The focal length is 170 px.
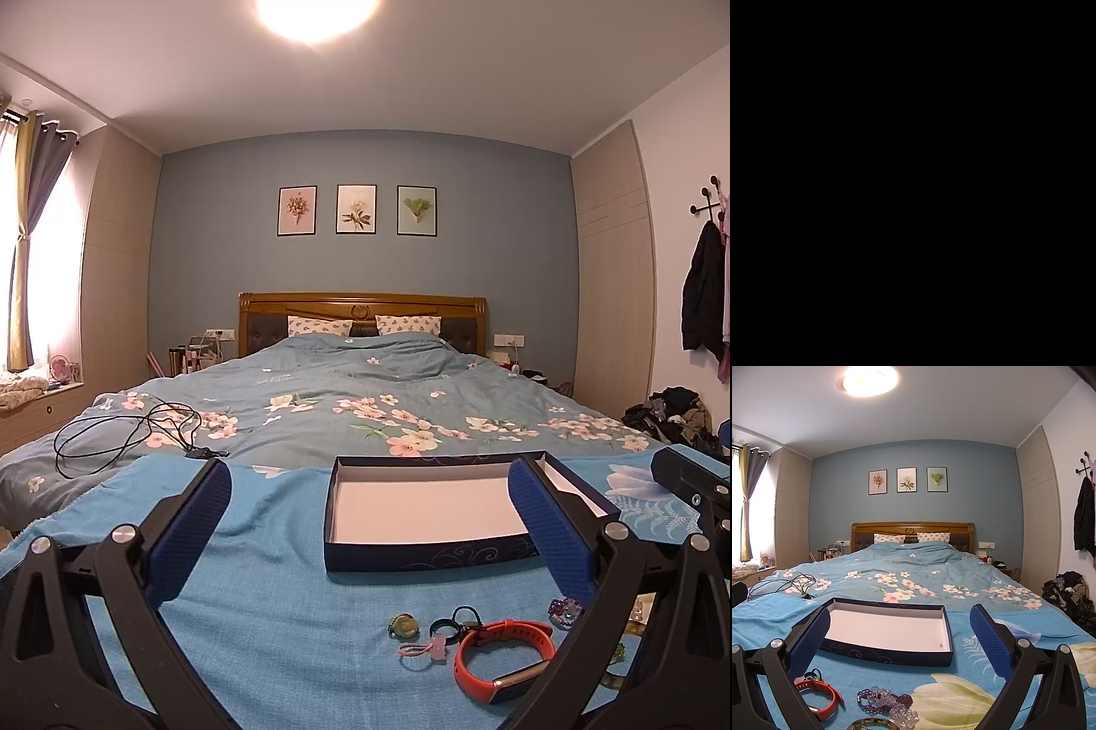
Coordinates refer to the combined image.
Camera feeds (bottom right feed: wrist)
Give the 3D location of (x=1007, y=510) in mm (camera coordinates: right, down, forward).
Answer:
(1423, -582, 2302)

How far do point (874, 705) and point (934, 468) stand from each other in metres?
2.65

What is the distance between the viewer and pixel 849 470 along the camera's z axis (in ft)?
8.25

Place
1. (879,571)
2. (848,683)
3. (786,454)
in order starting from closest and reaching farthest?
(848,683)
(879,571)
(786,454)

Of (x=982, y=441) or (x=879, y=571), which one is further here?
(x=982, y=441)

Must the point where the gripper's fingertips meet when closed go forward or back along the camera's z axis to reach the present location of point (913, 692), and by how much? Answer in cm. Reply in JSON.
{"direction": "forward", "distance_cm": 4.3}

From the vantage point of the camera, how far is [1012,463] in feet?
7.27

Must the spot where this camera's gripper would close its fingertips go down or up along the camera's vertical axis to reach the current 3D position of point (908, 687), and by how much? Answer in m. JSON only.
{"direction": "down", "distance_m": 0.144}

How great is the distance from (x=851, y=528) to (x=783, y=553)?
117.1 cm

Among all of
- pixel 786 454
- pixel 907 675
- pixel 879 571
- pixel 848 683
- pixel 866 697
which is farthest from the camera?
pixel 786 454

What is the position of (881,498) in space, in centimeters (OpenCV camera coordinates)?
(-48.1, -74.3, 249.9)

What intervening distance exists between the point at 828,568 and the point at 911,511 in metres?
1.56

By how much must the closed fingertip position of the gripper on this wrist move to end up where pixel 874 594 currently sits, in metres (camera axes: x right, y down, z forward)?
(-0.145, 0.141, 0.531)

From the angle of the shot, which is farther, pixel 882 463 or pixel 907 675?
pixel 882 463

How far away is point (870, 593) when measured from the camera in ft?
2.16

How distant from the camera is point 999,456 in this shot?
2.23m

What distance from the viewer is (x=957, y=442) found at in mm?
2298

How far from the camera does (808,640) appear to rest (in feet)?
0.21

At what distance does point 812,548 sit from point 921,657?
3.09 metres

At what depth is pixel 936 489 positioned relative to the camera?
2400 mm

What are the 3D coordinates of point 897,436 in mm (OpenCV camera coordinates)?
(-220, -1727, 2244)

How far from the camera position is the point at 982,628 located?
3.39 inches

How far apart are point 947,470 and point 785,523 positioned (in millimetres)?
2586

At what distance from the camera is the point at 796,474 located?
2.21 meters

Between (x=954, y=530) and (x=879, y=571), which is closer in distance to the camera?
(x=879, y=571)

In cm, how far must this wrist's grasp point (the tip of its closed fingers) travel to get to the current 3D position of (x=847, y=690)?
16.7

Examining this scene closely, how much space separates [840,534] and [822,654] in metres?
2.65
